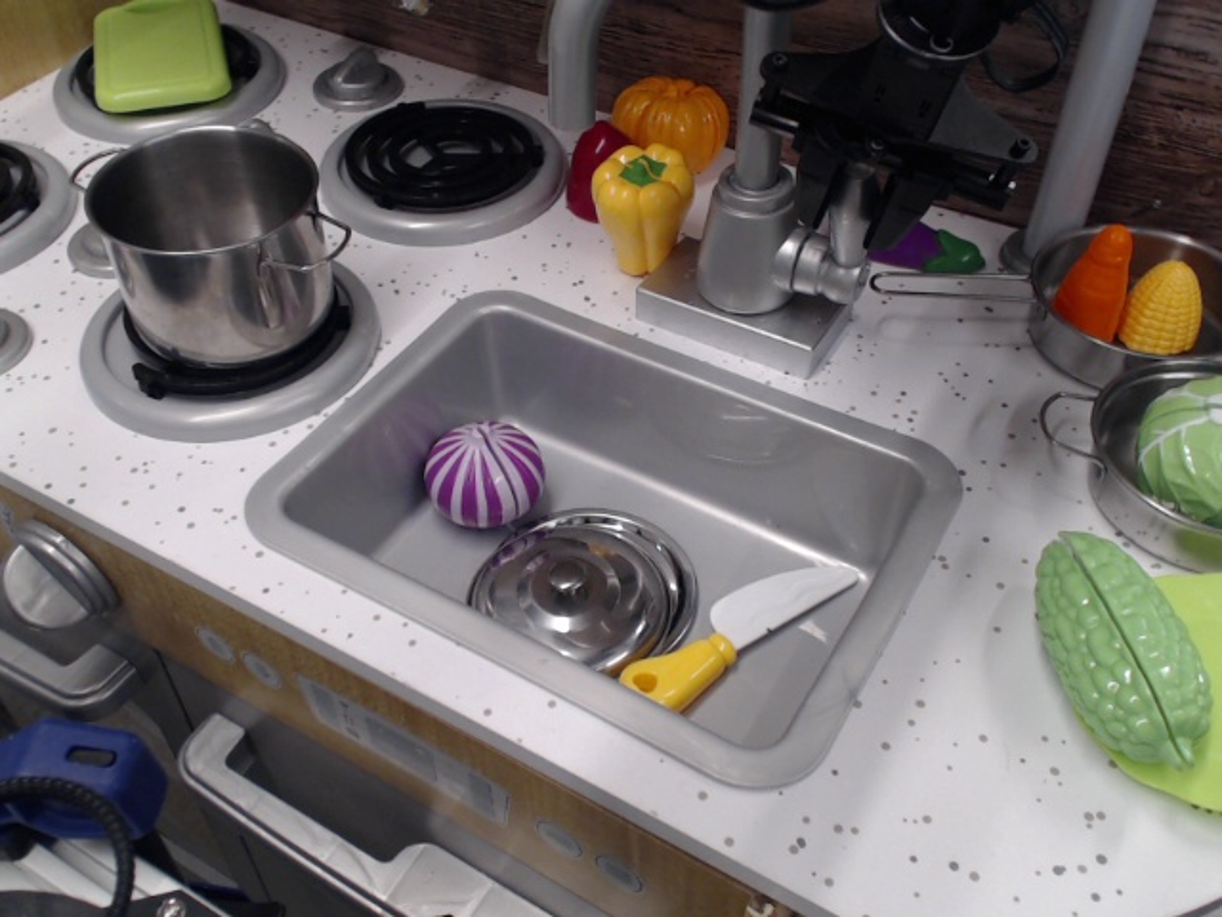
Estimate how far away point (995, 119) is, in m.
0.427
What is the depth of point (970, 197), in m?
0.442
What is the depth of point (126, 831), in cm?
28.7
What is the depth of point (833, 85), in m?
0.430
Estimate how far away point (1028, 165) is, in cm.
41.9
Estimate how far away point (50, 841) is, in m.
0.286
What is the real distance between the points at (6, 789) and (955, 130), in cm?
36.8
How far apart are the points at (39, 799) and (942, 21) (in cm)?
35.0
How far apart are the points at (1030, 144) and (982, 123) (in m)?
0.019
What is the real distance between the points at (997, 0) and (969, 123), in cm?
6.0
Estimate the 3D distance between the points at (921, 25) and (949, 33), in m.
0.010
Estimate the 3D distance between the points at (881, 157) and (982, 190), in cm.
4.0
